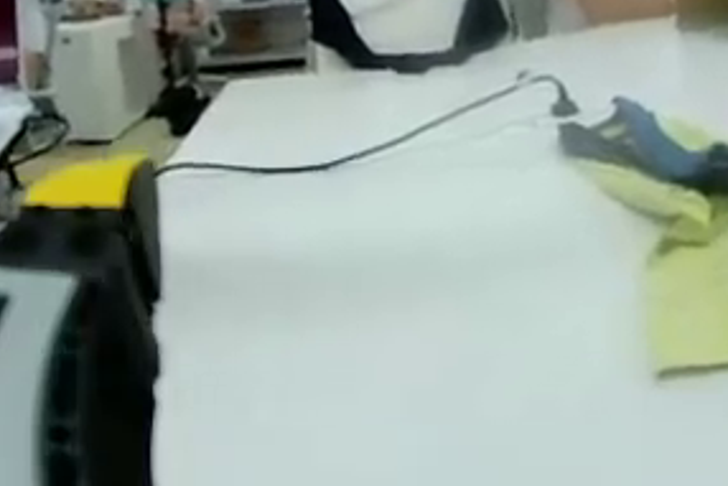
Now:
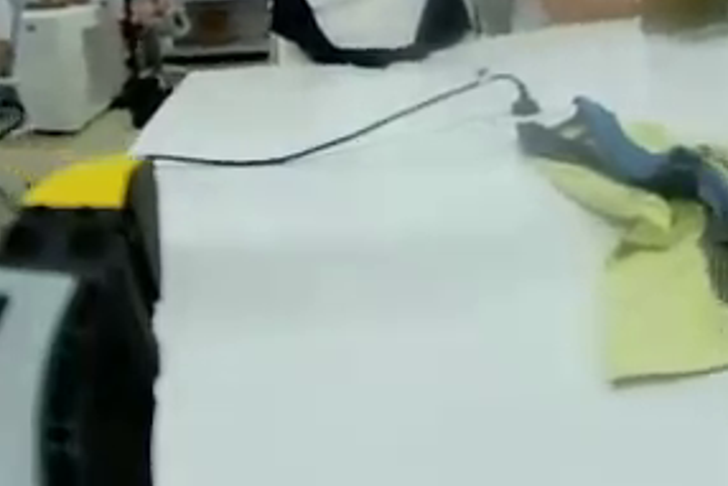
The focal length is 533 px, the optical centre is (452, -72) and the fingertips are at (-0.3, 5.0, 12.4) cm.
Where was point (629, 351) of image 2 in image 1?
[671, 344]
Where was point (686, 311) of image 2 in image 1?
[723, 304]
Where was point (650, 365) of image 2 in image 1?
[691, 357]
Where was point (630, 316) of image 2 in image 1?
[671, 311]
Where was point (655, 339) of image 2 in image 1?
[695, 333]
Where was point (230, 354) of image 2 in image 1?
[243, 356]
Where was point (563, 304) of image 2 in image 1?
[600, 301]
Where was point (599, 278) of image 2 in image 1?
[640, 275]
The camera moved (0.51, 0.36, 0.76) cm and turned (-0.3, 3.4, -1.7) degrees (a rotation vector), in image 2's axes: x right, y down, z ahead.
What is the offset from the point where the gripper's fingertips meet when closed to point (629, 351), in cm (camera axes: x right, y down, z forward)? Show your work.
Same point in image 1: (671, 344)
Lens distortion: too large to triangulate
Estimated depth ~ 20.9 cm
Right of the camera ~ 9.6 cm
Down from the camera ~ 23.0 cm
Offset = (right, down, depth) - fingertips = (9.6, 23.0, 20.9) - (-0.3, 5.0, 12.4) = (9.9, 18.0, 8.5) cm
Between the fingers? no
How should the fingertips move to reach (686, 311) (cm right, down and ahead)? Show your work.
Same point in image 1: (723, 304)
Lens distortion: too large to triangulate
Estimated depth ~ 23.1 cm
Right of the camera ~ 13.8 cm
Down from the camera ~ 22.6 cm
Offset = (right, down, depth) - fingertips = (13.8, 22.6, 23.1) - (-0.3, 5.0, 12.4) = (14.1, 17.6, 10.7) cm
Between the fingers? no
